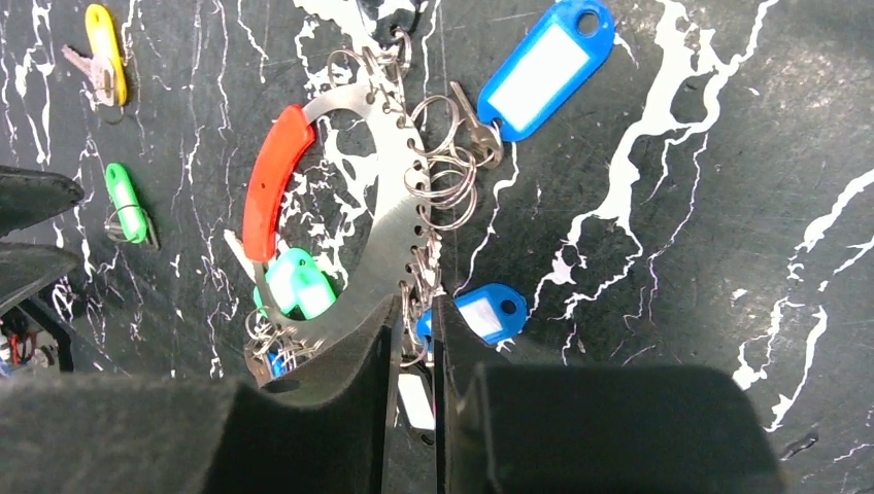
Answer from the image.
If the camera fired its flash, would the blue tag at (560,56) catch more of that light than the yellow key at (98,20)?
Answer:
Yes
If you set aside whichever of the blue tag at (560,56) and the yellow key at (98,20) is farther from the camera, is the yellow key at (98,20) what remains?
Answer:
No
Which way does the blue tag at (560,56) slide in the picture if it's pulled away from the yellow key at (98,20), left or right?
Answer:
Right
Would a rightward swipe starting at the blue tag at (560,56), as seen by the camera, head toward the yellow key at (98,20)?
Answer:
No
